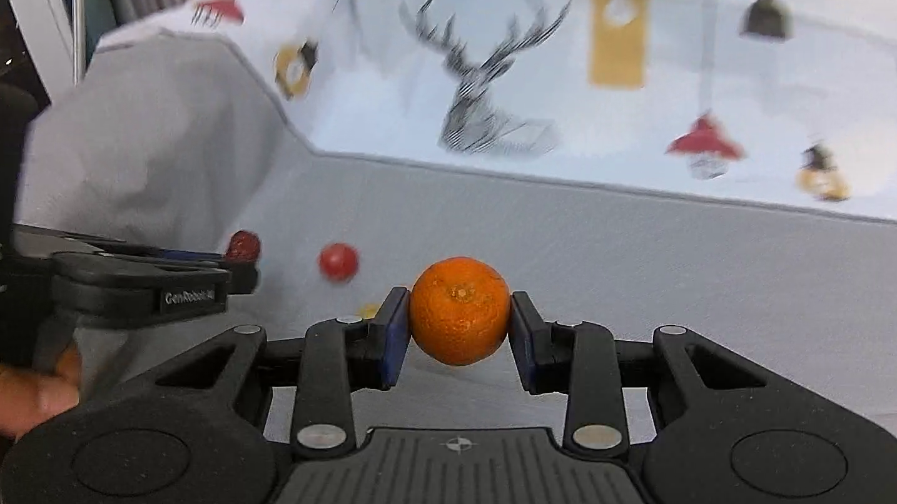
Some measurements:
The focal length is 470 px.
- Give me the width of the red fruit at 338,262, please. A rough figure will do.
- 3 centimetres
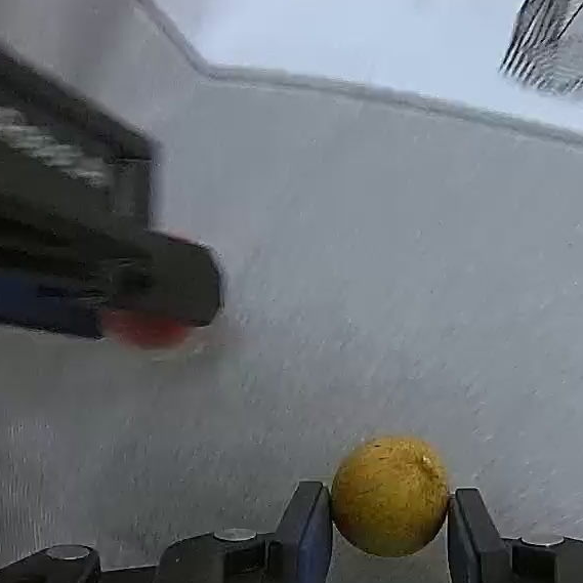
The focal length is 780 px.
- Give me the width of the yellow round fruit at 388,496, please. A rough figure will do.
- 2 centimetres
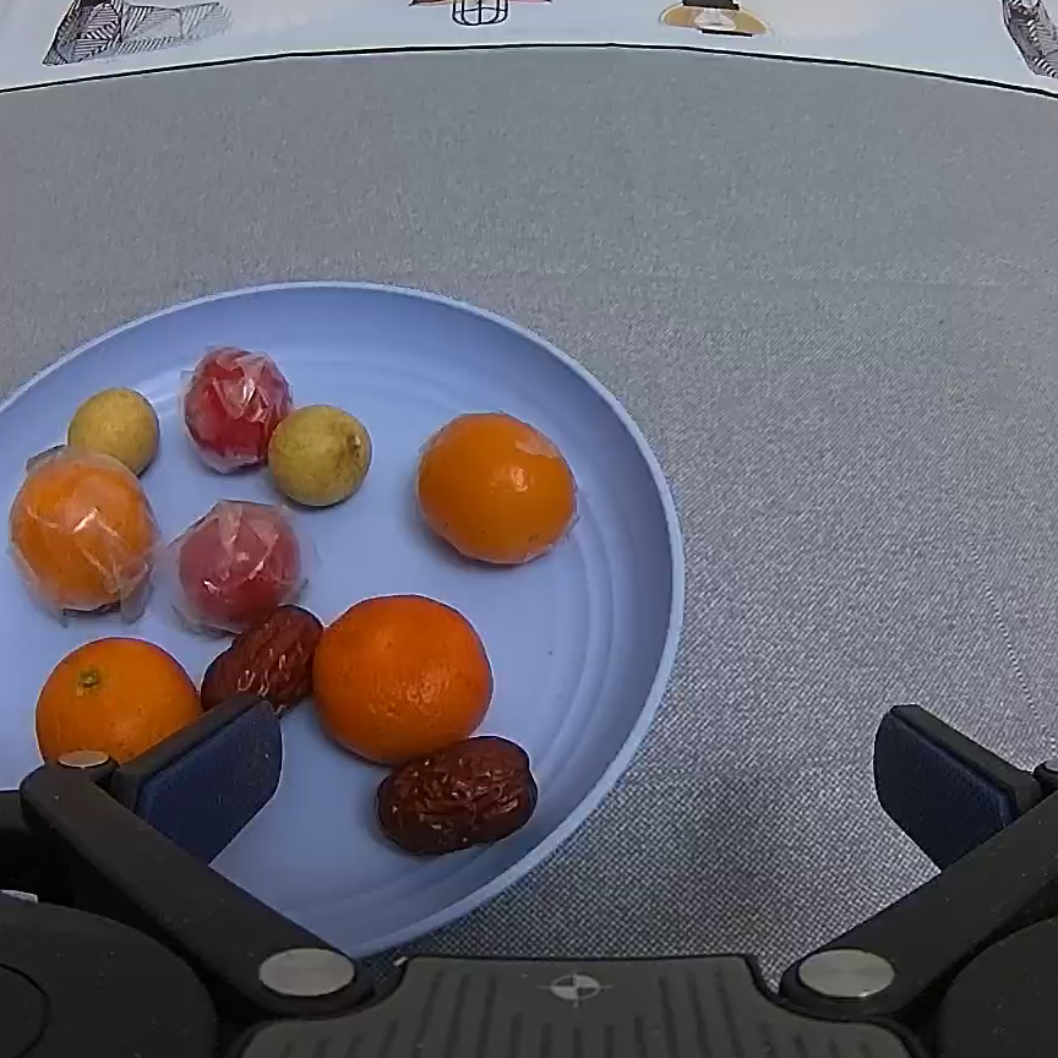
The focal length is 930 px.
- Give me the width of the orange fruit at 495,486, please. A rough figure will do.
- 4 centimetres
